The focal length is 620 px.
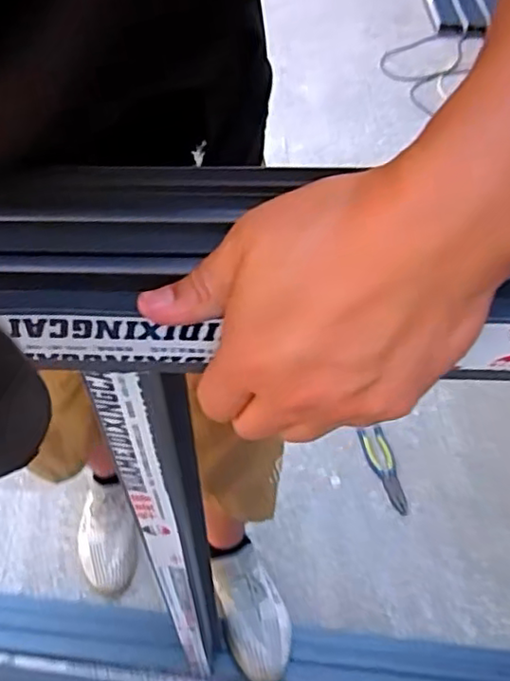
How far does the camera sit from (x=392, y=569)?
121.9cm

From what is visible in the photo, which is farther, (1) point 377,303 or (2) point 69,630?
(2) point 69,630

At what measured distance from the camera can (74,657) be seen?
3.525 ft

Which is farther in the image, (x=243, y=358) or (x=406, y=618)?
(x=406, y=618)

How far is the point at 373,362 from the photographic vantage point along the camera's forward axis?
267mm

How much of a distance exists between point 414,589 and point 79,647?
61.6 centimetres

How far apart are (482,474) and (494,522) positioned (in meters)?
0.097

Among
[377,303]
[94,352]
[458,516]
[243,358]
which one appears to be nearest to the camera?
[377,303]

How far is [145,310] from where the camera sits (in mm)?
281

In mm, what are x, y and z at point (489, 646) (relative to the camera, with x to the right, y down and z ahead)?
(398, 525, 1154)

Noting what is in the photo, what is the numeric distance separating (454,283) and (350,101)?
1.953m

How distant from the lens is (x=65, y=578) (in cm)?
116.8

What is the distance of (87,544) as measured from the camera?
116.9cm

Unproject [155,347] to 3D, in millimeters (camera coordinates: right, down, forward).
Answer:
(-52, 3, 313)

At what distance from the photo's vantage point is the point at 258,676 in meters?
1.037

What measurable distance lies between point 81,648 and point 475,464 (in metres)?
0.847

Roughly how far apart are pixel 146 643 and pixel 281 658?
244 millimetres

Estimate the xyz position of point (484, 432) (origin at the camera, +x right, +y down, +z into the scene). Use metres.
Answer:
(0.478, 0.190, 1.385)

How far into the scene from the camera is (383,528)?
125.3 cm

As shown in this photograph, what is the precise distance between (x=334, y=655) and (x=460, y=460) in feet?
1.509

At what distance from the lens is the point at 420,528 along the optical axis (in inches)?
49.34

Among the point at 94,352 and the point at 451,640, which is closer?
the point at 94,352

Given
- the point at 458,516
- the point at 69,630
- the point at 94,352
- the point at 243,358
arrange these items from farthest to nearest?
the point at 458,516
the point at 69,630
the point at 94,352
the point at 243,358
